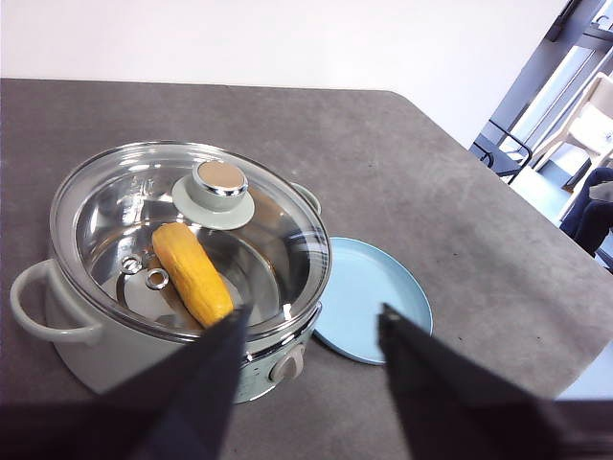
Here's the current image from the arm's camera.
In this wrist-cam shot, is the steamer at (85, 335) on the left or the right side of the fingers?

left

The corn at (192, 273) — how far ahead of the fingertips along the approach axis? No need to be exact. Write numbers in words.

twenty-six centimetres

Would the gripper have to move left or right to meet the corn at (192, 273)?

left

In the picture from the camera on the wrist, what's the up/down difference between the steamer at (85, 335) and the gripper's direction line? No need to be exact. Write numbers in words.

down: ten centimetres

